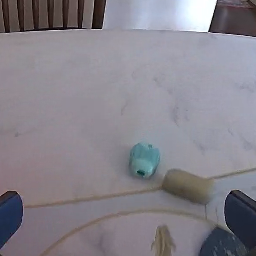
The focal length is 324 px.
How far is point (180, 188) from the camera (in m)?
0.30
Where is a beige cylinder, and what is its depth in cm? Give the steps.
Location: (188, 186)
Edge pixels: (162, 179), (212, 193)
Span in the image = sqrt((212 - 162)^2 + (193 - 179)^2) = 52 px
Physical span ≈ 5.0 cm
Depth = focal length * physical span / span in the image = 324 * 5.0 / 52 = 31.2 cm
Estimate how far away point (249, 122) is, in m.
0.40
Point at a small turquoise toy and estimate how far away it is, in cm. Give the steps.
Location: (144, 160)
Edge pixels: (140, 177), (147, 143)
Span in the image = sqrt((147 - 140)^2 + (177 - 143)^2) = 35 px
Physical span ≈ 3.5 cm
Depth = focal length * physical span / span in the image = 324 * 3.5 / 35 = 32.4 cm
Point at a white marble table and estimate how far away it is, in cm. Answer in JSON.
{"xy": [171, 89], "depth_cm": 43.1}
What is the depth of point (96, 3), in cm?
108.7
